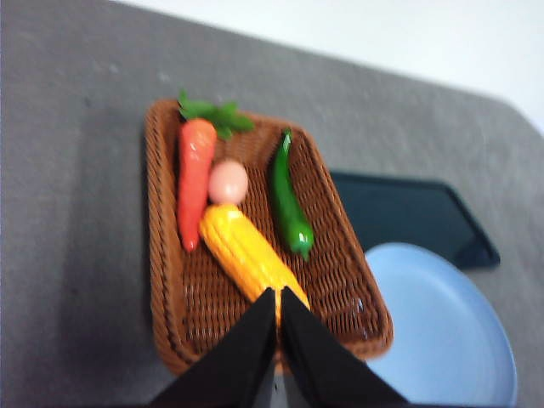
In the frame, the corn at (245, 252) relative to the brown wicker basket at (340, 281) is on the left.
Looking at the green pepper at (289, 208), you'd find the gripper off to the left in this shot.
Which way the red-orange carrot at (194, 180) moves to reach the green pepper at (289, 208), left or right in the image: right.
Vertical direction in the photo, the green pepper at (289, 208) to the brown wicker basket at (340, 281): down.
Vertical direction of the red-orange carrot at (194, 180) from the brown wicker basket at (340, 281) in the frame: up
